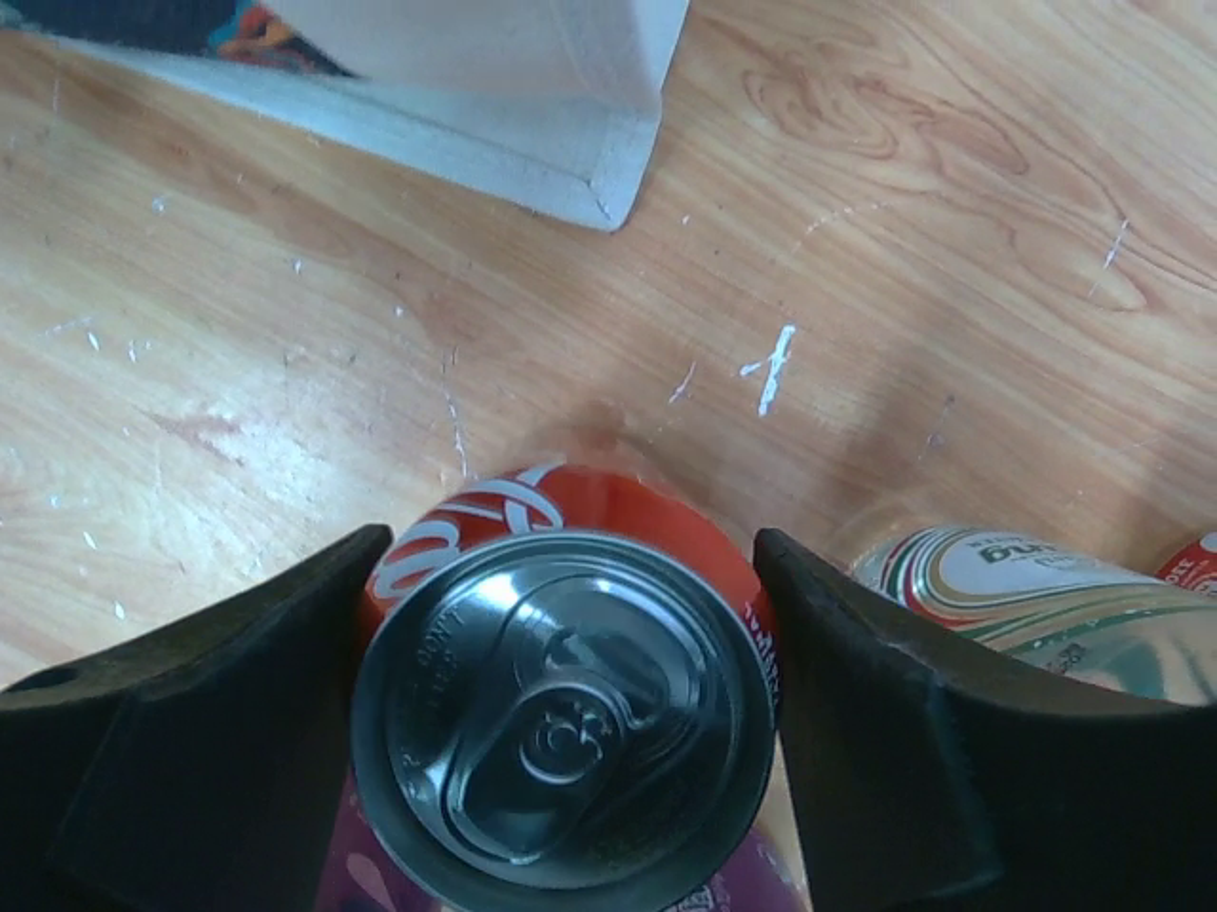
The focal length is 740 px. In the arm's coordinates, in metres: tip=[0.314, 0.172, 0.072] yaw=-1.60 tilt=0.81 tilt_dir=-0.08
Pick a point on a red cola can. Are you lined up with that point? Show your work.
Red cola can: pixel (571, 741)
Going straight down, the gripper lands at: (571, 547)
Offset right in the image ~ -0.001 m
Offset up in the image ~ -0.016 m
Image right, in the arm's axes = (cos(yaw), sin(yaw)) = (cos(-1.60), sin(-1.60)) = (-0.029, -1.000)
Image up, in the arm's axes = (-sin(yaw), cos(yaw)) = (1.000, -0.029)
Move = offset right * image right + offset up * image up = -0.001 * (-0.029, -1.000) + (-0.016) * (1.000, -0.029) = (-0.016, 0.001) m
New position = tip + move = (0.314, 0.172) + (-0.016, 0.001) = (0.298, 0.173) m
Distance to move = sqrt((-0.016)**2 + 0.001**2) = 0.016 m
Lined up (within 0.02 m)? 0.016 < 0.02, so yes
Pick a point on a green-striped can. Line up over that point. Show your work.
Green-striped can: pixel (1008, 589)
Going straight down, the gripper lands at: (571, 547)
Offset right in the image ~ 0.086 m
Offset up in the image ~ -0.008 m
Image right, in the arm's axes = (cos(yaw), sin(yaw)) = (cos(-1.60), sin(-1.60)) = (-0.029, -1.000)
Image up, in the arm's axes = (-sin(yaw), cos(yaw)) = (1.000, -0.029)
Move = offset right * image right + offset up * image up = 0.086 * (-0.029, -1.000) + (-0.008) * (1.000, -0.029) = (-0.010, -0.086) m
New position = tip + move = (0.314, 0.172) + (-0.010, -0.086) = (0.304, 0.086) m
Distance to move = sqrt((-0.010)**2 + (-0.086)**2) = 0.087 m
Lined up before the move (within 0.02 m)? 0.087 >= 0.02, so no
